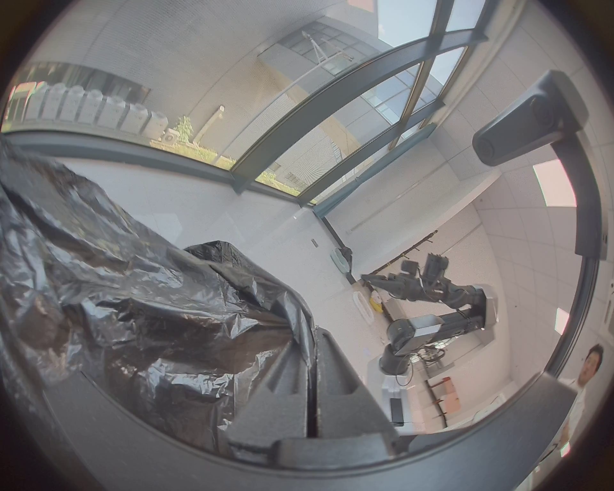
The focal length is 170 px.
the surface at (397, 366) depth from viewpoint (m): 0.36
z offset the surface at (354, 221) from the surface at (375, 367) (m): 2.63
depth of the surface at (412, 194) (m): 2.68
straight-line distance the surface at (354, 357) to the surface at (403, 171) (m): 3.11
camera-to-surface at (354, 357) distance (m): 1.09
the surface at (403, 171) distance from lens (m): 2.70
